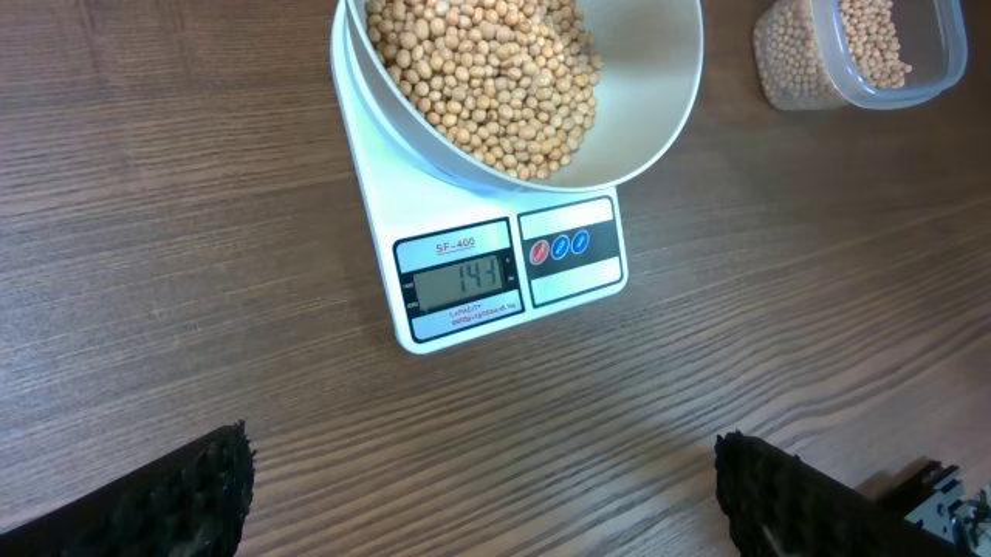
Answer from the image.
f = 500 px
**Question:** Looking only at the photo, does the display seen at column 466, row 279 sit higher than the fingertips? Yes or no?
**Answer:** Yes.

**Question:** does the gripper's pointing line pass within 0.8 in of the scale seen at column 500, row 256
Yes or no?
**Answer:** No.

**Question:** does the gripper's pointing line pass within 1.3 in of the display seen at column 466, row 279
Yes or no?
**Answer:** No.

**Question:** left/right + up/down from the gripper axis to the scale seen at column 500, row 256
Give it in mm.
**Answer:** The alignment correction needed for the scale seen at column 500, row 256 in the end effector's frame is 2 mm right and 39 mm down.

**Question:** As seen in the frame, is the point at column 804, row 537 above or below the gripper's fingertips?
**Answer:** The point at column 804, row 537 appears below the gripper's fingertips in the frame.

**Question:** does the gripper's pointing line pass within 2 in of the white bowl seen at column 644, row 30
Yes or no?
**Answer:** No.

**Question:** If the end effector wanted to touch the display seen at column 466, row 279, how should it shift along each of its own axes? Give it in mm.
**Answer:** It's 16 mm left, 47 mm down and 174 mm forward.

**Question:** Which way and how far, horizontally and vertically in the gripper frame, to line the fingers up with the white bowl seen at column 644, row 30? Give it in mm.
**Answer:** You'd move 76 mm right and 75 mm up.

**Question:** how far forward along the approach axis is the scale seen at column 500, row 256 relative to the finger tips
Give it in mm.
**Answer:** About 187 mm.

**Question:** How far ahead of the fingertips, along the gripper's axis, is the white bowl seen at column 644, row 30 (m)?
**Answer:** 0.218 m ahead.

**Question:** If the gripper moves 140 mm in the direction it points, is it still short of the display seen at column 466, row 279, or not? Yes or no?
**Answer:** Yes.

